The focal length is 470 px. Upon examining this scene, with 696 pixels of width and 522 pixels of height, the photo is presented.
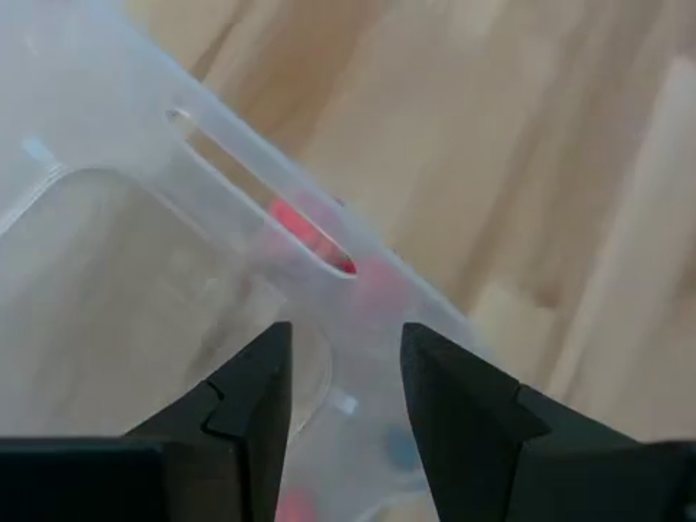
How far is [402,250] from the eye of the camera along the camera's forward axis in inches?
7.15

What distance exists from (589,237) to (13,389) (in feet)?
0.74

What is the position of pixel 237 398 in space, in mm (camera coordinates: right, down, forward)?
(-16, 20, 68)

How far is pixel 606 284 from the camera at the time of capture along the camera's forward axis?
209 millimetres

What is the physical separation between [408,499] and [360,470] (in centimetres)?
2.2

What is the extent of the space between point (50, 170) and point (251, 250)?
2.84 inches

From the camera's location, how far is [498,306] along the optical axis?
19.2 cm

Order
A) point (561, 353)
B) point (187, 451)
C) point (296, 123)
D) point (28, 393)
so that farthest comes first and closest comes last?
point (561, 353) > point (296, 123) > point (28, 393) > point (187, 451)

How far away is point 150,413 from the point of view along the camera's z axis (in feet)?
0.49

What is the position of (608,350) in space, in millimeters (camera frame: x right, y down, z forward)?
(110, 38, 206)

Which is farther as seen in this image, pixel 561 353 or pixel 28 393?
pixel 561 353

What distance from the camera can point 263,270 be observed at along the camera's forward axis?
0.17m

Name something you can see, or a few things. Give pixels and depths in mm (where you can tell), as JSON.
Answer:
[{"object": "clear tupperware", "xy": [35, 248]}, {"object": "wooden table", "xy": [601, 189], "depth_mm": 214}]

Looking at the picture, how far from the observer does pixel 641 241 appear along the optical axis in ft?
0.71

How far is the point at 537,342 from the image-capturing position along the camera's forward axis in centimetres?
19.6

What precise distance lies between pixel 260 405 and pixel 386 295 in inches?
4.43

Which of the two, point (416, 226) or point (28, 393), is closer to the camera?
point (28, 393)

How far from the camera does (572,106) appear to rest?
0.21m
